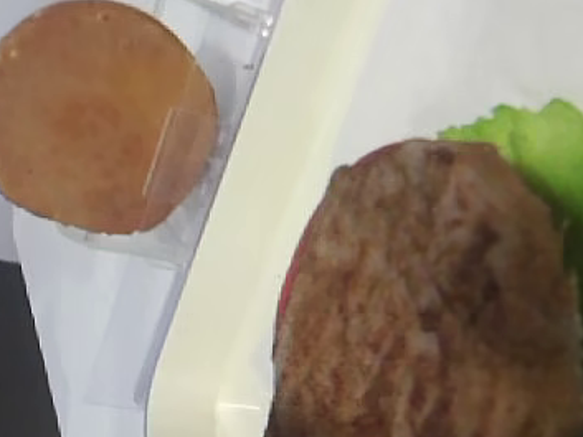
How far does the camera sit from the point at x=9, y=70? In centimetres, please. roughly 30.7cm
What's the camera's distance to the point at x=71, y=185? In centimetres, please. roughly 32.7cm
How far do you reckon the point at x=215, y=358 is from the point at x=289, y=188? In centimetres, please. roughly 7.0cm
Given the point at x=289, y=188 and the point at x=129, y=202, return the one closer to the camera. the point at x=289, y=188
